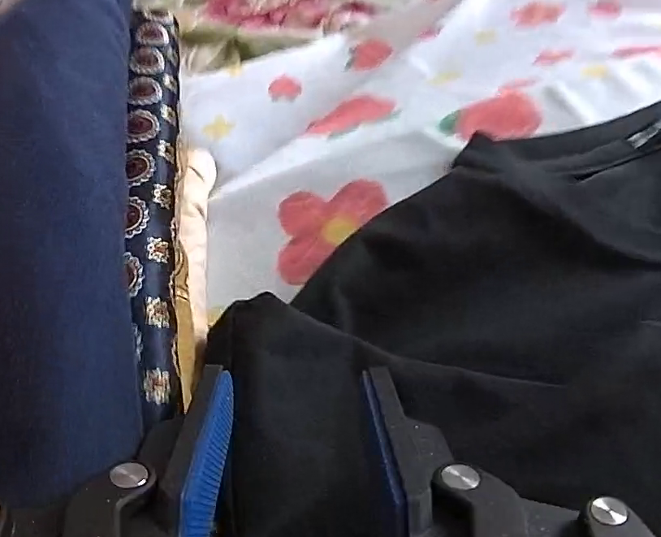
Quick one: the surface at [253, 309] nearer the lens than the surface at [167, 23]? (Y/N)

Y.

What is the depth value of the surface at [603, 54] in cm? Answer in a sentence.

I'd estimate 25 centimeters.

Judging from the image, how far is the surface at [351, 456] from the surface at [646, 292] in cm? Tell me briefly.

Somewhere around 12 centimeters.

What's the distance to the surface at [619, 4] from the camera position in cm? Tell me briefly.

Approximately 31 centimeters.

